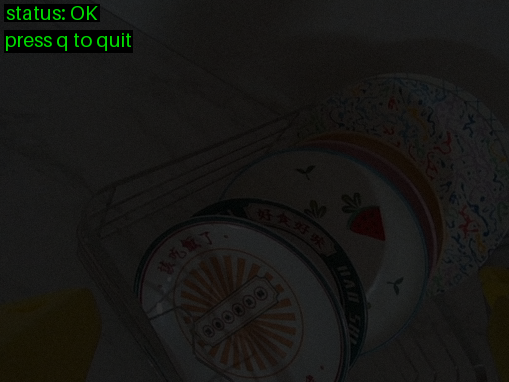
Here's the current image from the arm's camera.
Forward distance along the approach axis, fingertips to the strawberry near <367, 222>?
0.220 m.
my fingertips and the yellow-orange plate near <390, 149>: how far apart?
0.292 m.
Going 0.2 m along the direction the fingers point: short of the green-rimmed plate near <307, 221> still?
No.
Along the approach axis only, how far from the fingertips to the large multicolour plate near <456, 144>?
0.326 m.
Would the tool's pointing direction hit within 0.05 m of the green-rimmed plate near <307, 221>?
No.
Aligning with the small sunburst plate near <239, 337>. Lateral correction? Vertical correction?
Left: 0.045 m and down: 0.181 m.
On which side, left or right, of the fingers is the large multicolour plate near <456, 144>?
Right.
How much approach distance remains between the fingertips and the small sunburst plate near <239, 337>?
0.143 m.
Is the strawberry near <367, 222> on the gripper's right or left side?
Right.
